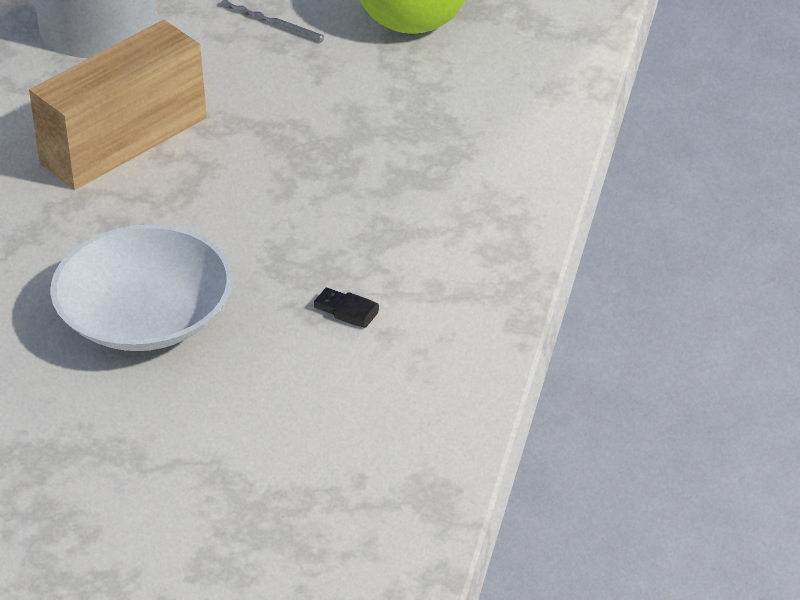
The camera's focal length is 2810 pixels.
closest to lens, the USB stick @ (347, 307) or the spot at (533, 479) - The USB stick @ (347, 307)
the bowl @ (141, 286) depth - 1.4 metres
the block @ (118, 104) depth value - 1.4 metres
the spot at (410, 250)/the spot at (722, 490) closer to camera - The spot at (410, 250)
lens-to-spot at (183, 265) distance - 1.4 metres
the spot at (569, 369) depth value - 2.3 metres
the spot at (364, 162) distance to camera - 1.5 metres
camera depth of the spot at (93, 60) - 1.4 metres
